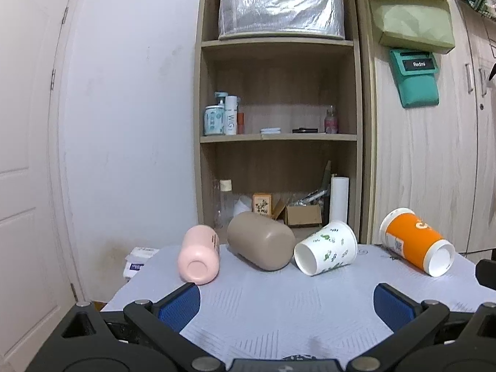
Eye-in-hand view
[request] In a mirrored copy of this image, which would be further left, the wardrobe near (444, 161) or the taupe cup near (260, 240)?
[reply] The wardrobe.
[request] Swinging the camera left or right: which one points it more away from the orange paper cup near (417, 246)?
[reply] Left.
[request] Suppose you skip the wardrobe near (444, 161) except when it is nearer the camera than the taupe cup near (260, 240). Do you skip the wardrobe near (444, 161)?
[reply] Yes.
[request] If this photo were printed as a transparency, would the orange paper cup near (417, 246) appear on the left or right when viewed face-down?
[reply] Left.
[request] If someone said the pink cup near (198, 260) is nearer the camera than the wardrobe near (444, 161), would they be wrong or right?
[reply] Right.
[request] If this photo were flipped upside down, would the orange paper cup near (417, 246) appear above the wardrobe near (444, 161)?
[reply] Yes.
